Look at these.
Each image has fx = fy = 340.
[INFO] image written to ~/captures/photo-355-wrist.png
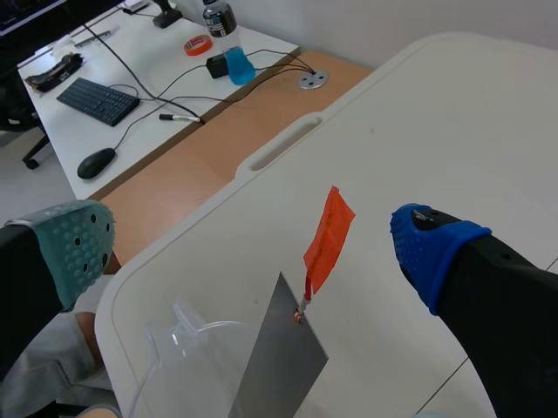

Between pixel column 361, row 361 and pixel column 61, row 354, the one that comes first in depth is pixel column 361, row 361.
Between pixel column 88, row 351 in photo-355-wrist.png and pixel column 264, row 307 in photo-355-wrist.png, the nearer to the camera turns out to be pixel column 264, row 307 in photo-355-wrist.png.
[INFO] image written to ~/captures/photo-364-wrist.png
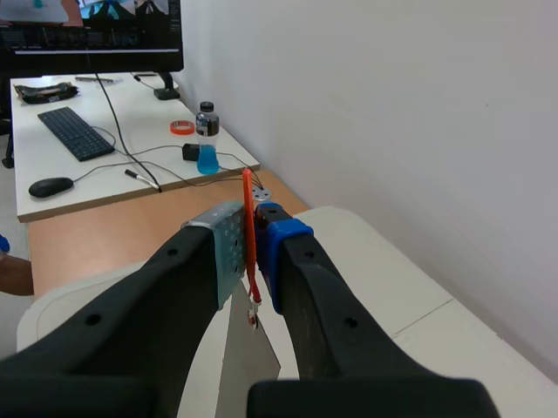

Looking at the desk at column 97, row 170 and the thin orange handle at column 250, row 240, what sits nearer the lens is the thin orange handle.
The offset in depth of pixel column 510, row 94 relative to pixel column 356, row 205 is -343 mm.
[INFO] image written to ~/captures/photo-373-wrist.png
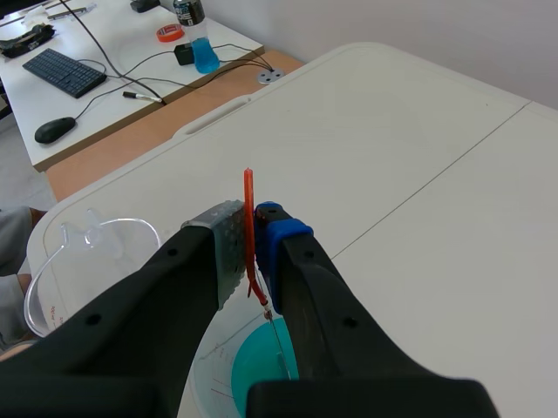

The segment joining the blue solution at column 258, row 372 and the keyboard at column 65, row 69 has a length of 1193 mm.
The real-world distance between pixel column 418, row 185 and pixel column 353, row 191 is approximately 68 mm.
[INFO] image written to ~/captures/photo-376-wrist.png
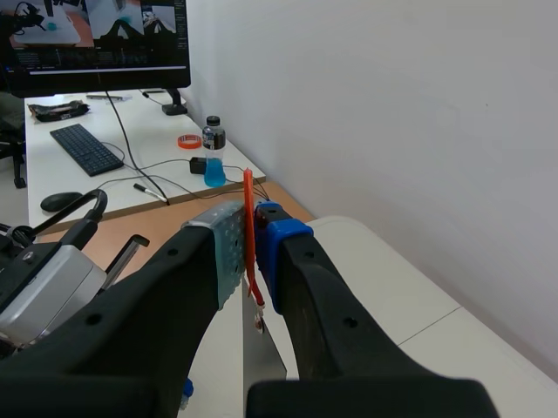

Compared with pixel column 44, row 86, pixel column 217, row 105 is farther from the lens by 278 mm.
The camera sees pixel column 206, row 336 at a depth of 445 mm.
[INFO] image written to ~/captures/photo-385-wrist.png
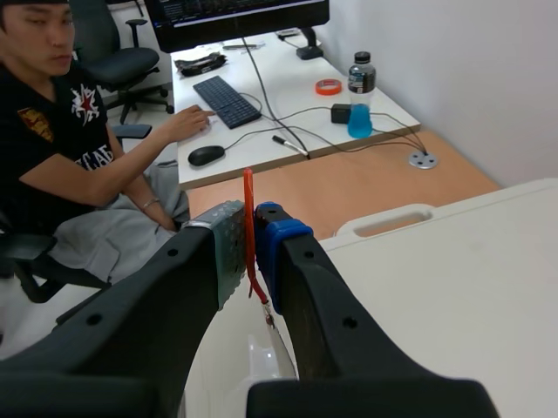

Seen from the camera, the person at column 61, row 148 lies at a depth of 902 mm.
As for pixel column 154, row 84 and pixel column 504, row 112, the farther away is pixel column 154, row 84.
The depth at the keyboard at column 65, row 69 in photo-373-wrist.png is 1055 mm.
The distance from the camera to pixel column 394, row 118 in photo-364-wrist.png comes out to 694 mm.
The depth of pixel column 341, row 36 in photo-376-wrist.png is 760 mm.
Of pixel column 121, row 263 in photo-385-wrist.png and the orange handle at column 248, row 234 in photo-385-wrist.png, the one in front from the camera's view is the orange handle at column 248, row 234 in photo-385-wrist.png.
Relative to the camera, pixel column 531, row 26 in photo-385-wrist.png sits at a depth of 599 mm.
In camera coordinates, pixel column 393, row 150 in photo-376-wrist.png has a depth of 723 mm.
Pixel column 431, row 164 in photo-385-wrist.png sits 837 mm from the camera.
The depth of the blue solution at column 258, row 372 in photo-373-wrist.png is 229 mm.
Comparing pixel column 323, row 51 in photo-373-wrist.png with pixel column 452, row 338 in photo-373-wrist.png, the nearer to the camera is pixel column 452, row 338 in photo-373-wrist.png.
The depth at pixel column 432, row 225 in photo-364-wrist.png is 683 mm.
